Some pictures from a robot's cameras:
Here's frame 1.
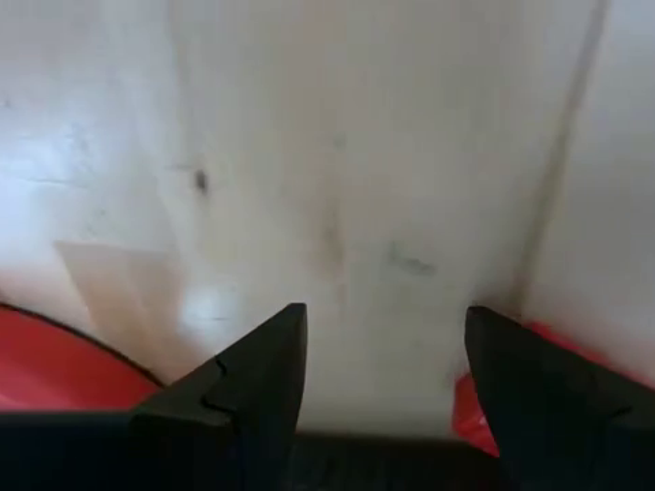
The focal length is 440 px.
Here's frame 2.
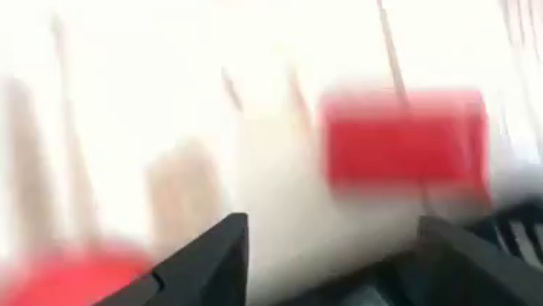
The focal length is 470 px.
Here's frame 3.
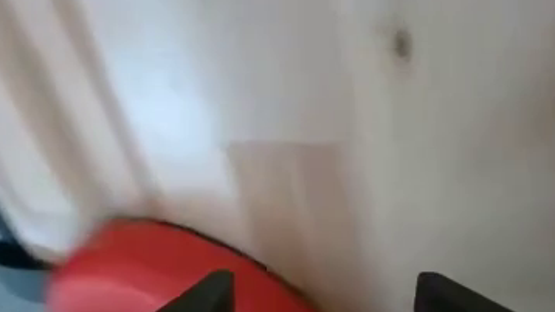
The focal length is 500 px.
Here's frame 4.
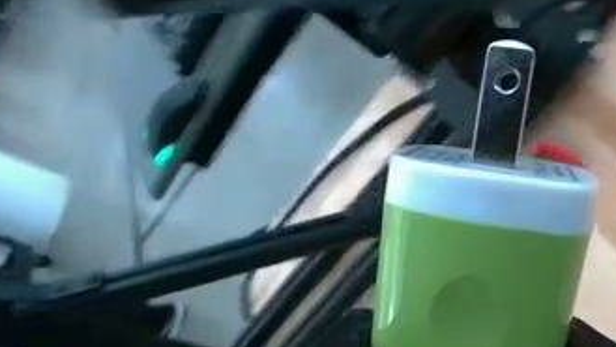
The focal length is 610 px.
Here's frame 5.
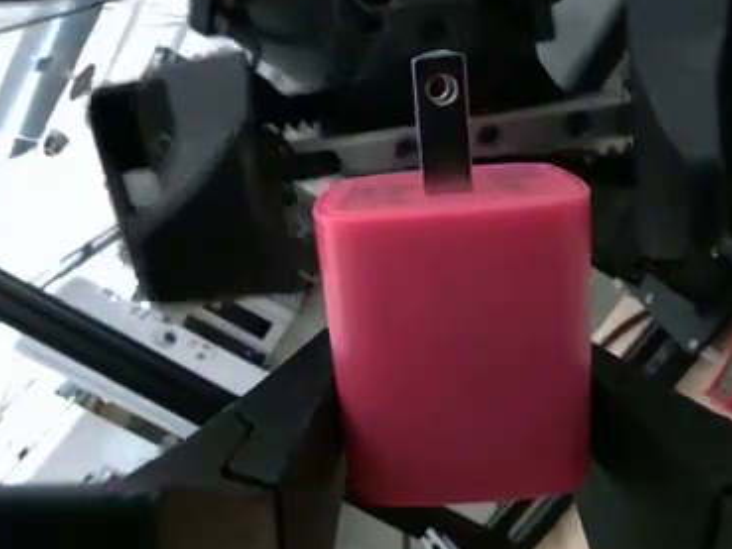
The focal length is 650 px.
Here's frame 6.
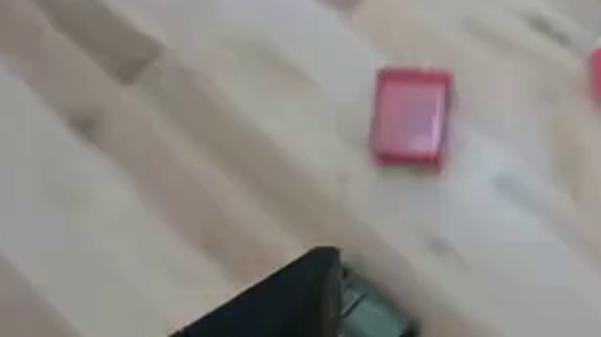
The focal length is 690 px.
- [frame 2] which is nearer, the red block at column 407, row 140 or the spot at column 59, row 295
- The red block at column 407, row 140.
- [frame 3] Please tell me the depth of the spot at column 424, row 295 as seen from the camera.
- 98 millimeters.
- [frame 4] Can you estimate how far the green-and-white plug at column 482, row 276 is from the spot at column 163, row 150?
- 785 millimeters.
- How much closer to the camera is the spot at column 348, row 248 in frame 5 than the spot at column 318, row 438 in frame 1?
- 85 millimeters.
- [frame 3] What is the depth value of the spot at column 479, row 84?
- 109 millimeters.
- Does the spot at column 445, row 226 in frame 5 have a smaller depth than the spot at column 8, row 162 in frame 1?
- Yes.
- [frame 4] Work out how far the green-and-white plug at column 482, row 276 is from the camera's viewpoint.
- 80 millimeters.
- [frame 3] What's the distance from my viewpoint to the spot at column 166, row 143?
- 166 millimeters.
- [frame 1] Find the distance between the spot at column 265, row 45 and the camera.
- 83 millimeters.
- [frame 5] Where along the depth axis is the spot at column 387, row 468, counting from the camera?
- 83 millimeters.
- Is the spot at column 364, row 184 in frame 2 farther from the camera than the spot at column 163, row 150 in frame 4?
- No.
